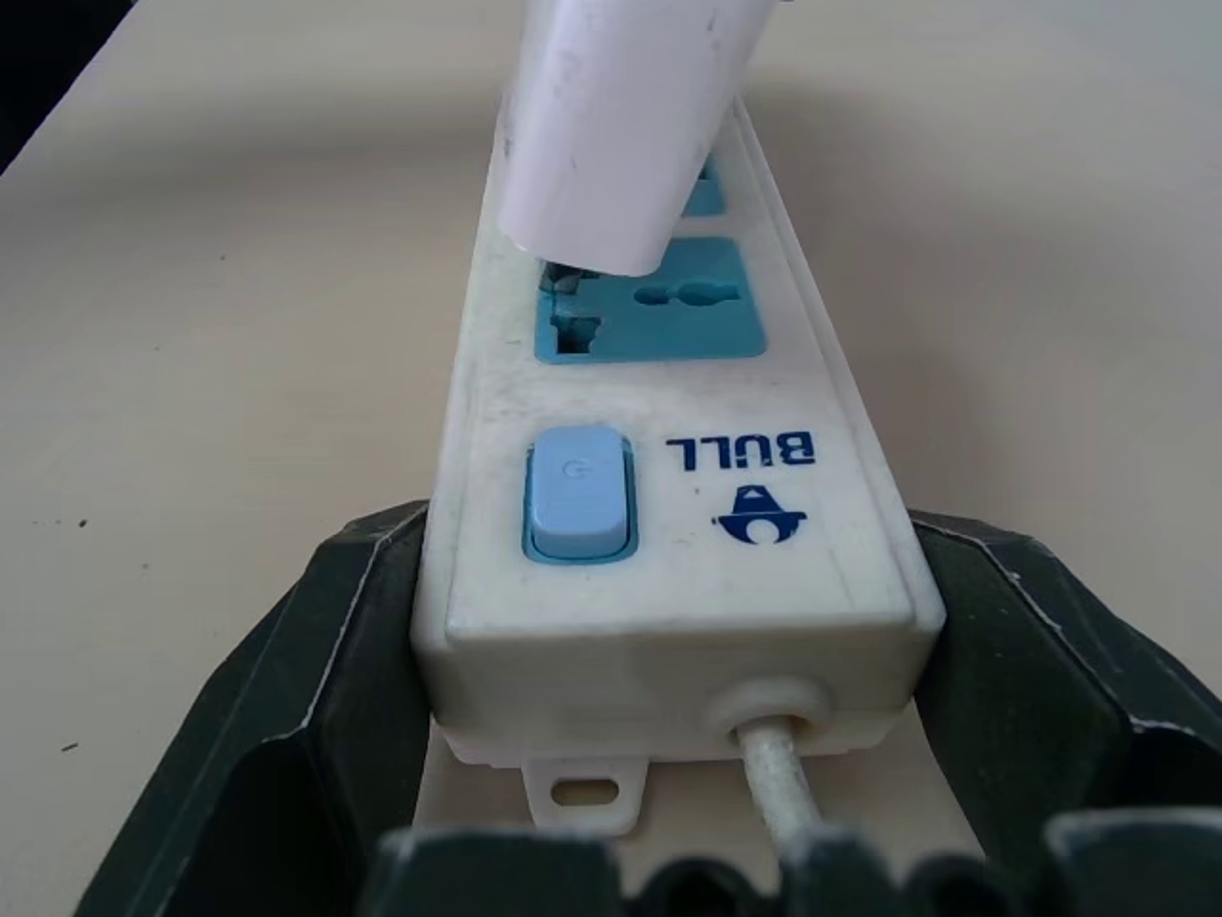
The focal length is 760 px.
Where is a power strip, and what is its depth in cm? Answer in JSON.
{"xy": [673, 553], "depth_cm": 8.1}
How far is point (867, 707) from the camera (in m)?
0.084
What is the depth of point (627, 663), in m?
0.078
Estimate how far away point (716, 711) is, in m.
0.083
